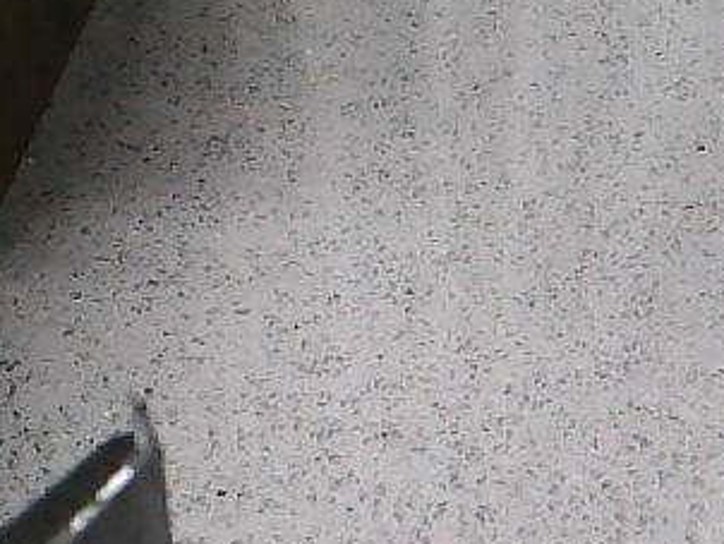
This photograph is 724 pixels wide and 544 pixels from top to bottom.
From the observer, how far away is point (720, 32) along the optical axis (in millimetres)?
393

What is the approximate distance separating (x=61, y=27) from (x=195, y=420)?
0.480ft

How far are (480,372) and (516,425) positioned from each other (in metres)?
0.018

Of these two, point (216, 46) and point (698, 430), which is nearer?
point (698, 430)

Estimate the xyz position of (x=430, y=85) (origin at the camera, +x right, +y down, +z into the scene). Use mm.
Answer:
(22, -62, 383)

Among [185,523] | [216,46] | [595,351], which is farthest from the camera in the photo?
[216,46]

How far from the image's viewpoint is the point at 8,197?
36.0 cm

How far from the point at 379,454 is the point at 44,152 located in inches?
5.76

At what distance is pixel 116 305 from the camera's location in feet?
1.102

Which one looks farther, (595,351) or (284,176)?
(284,176)

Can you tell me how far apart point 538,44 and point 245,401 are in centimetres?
16.3

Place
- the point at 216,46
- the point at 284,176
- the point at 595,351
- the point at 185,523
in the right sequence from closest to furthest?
the point at 185,523
the point at 595,351
the point at 284,176
the point at 216,46

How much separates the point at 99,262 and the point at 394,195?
0.086 m

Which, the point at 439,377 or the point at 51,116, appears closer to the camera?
the point at 439,377

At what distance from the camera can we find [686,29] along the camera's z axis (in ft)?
1.296

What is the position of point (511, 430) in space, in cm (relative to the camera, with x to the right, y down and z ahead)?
(3.9, 4.1, 30.6)

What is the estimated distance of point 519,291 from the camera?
1.090 ft

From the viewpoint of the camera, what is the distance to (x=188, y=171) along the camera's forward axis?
0.365m

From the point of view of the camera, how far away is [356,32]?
0.400m

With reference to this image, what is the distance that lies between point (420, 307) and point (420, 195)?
0.136 feet

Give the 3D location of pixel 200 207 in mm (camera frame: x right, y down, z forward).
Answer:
(-47, -19, 355)

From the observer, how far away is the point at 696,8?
0.402 meters

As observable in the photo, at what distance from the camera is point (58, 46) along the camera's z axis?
1.262 ft
